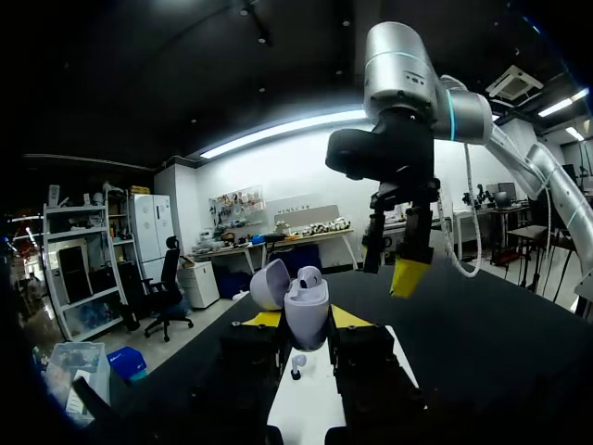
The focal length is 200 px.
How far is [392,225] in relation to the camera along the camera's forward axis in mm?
2146

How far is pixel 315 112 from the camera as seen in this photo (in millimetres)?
2659

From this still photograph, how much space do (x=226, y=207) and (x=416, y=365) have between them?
3.676 m

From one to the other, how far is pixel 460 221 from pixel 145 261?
4713 millimetres

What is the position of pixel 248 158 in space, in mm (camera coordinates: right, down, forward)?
(-1140, -1398, 3324)

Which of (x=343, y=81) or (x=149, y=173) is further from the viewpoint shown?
(x=149, y=173)

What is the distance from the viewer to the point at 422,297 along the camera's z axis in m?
0.352

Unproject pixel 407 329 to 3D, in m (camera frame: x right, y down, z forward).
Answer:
(0.156, 0.155, 0.260)

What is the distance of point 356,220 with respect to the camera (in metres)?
3.017

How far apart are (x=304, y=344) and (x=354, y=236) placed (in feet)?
9.950

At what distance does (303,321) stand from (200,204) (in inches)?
162.79

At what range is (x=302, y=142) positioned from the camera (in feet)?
10.341

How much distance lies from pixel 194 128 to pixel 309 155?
93.41 inches

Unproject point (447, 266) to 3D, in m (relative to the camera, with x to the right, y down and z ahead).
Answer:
(0.409, 0.099, 0.476)

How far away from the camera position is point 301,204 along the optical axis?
10.415 ft

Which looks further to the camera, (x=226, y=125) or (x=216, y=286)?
(x=226, y=125)

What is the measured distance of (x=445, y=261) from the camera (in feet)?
1.692

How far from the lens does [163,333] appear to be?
1.581 metres

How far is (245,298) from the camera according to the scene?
55.1 cm

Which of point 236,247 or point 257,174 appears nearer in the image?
point 236,247

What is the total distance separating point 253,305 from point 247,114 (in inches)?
133.15
